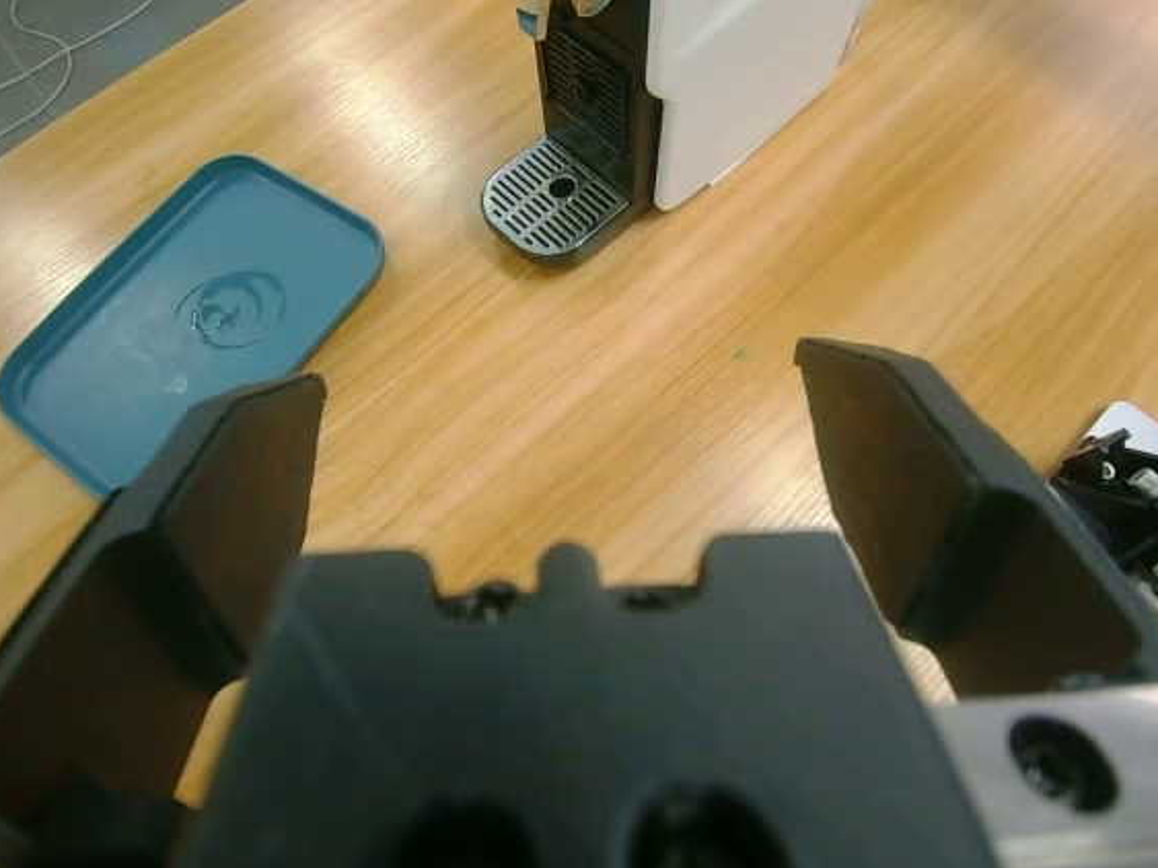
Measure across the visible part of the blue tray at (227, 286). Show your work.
True size ~ 24.2 cm
Edge pixels: (53, 460), (320, 194)
Size in the image = sqrt((320 - 53)**2 + (460 - 194)**2) = 377 px
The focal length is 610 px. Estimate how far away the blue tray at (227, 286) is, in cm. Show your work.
Depth = focal length * true size / size in the image = 610 * 24.2 / 377 = 39.2 cm
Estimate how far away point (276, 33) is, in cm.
50.6
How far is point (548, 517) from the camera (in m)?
0.35
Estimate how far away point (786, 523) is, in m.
0.34
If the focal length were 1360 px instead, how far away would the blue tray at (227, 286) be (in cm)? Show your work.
Depth = focal length * true size / size in the image = 1360 * 24.2 / 377 = 87.3 cm
